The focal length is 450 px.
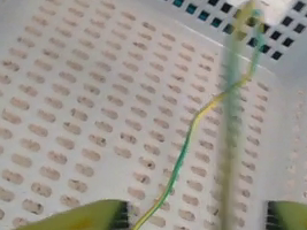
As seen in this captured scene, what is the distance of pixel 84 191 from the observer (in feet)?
0.817

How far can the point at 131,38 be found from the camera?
0.991ft

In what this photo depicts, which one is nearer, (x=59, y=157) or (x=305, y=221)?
(x=305, y=221)

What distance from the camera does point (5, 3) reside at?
0.268 meters

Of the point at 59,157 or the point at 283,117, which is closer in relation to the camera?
the point at 59,157

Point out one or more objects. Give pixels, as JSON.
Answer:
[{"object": "green-yellow cable", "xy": [231, 116]}]

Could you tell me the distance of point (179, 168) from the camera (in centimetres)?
27.2

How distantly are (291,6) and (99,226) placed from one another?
25.4 centimetres

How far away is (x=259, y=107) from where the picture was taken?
317mm

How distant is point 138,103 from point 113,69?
0.028 metres

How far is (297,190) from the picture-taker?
26.5 centimetres

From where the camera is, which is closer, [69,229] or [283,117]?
[69,229]

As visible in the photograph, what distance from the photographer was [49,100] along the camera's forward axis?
10.35 inches

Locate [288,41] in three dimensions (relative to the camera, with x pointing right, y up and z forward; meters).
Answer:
(0.100, 0.053, 0.318)

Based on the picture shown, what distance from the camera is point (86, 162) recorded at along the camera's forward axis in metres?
0.255

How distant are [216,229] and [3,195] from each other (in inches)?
4.69

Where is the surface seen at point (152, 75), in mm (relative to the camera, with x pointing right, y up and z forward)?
(0, 26, 296)

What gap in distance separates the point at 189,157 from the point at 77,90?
0.079 m
